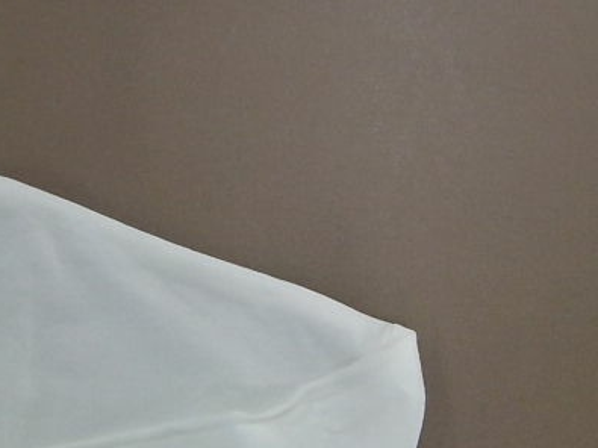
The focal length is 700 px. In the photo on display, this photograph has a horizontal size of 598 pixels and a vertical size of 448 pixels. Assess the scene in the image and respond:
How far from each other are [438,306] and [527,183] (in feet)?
0.217

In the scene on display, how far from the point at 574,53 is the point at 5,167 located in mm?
246

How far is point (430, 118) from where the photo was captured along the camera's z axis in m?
0.294

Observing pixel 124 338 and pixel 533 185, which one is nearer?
pixel 124 338

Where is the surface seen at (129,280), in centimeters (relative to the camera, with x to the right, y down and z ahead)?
(-6.4, 2.1, 26.7)

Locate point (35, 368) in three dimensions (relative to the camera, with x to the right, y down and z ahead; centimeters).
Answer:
(-9.5, 5.2, 25.6)

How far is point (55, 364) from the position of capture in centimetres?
25.7

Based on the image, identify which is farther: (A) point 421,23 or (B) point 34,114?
(A) point 421,23

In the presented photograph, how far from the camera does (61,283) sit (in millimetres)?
265

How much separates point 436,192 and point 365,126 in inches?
1.59

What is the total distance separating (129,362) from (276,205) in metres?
0.081

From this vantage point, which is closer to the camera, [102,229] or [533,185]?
[102,229]

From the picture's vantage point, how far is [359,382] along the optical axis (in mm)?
264

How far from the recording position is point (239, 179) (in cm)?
28.1

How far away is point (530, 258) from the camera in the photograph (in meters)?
0.283

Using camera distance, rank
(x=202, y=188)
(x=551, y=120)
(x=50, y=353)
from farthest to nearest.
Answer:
(x=551, y=120) > (x=202, y=188) > (x=50, y=353)

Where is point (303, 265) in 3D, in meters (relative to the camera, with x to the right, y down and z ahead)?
(0.002, 0.016, 0.274)

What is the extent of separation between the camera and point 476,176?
0.290 metres

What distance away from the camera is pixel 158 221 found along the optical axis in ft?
0.898

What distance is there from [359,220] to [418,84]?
0.067 metres

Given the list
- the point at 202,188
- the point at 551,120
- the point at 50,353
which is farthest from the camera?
the point at 551,120

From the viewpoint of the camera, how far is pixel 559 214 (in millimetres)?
289

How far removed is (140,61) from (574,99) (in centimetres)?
18.7
